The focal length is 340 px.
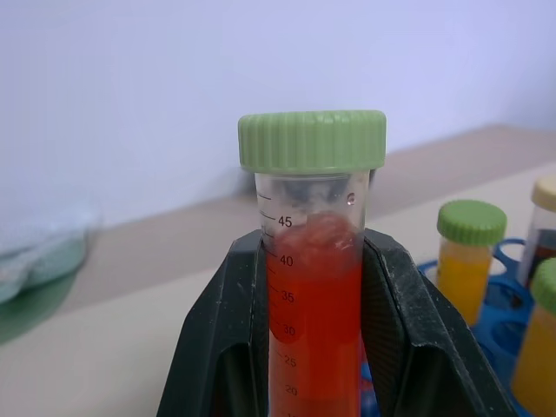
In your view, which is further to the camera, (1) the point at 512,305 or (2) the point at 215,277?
(1) the point at 512,305

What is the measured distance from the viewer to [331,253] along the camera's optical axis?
7.5 centimetres

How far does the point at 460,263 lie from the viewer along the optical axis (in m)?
0.197

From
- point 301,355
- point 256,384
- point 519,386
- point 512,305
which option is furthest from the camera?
point 512,305

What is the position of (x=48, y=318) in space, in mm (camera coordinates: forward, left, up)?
(339, 229, -109)

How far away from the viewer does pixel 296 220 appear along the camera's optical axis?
0.244ft

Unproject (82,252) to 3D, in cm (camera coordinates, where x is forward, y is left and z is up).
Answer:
(42.1, 24.1, -5.3)

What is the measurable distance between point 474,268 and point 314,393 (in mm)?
150

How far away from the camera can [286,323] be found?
0.084m

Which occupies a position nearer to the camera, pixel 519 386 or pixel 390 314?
pixel 390 314

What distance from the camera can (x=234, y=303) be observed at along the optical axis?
2.55 inches

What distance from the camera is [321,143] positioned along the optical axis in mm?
66

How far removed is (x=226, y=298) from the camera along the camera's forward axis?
0.218 feet

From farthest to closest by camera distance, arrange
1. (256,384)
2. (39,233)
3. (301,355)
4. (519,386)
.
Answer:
(39,233)
(519,386)
(301,355)
(256,384)

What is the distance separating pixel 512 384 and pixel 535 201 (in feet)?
0.358

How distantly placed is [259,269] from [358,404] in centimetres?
5.4

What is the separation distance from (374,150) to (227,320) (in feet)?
0.144

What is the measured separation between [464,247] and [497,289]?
0.249 ft

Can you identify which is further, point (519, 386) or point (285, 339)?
point (519, 386)

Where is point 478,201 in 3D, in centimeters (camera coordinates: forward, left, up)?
(20.5, -12.1, 0.5)

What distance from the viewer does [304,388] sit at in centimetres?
8.9

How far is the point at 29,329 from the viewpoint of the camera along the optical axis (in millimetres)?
327
